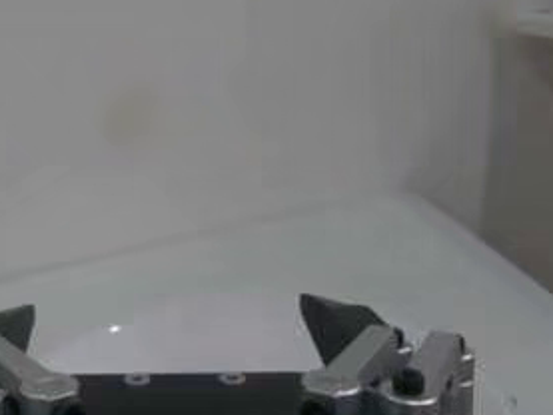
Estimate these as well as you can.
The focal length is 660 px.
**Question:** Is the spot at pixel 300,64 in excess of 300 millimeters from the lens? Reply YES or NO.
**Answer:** YES

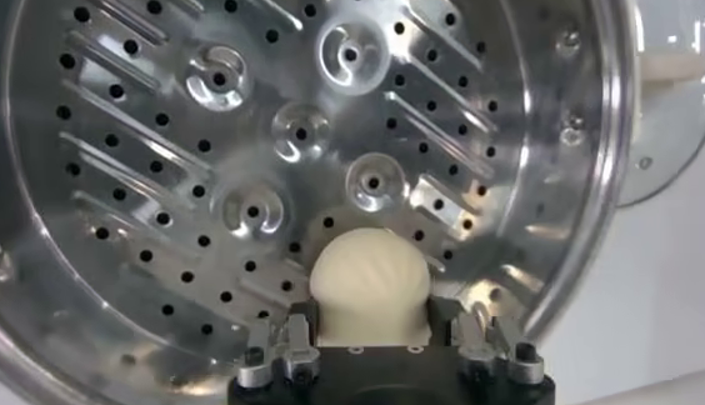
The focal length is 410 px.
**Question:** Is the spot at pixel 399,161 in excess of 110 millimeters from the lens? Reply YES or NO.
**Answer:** YES

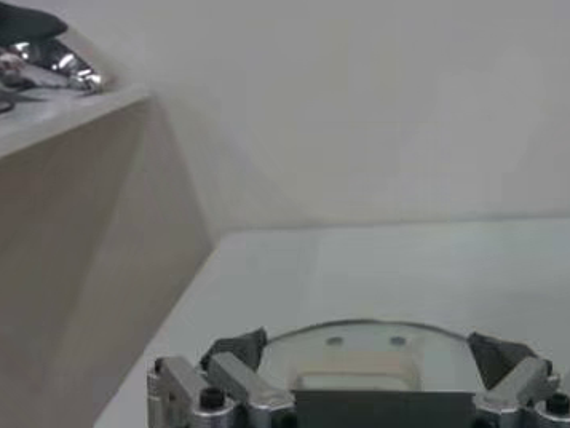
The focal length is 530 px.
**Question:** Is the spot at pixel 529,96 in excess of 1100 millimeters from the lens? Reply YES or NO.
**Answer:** NO

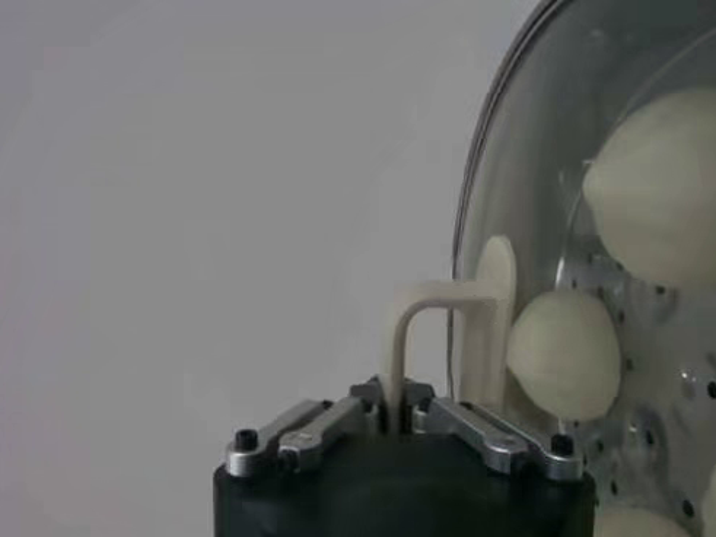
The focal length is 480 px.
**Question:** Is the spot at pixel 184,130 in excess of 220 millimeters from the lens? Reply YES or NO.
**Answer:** YES

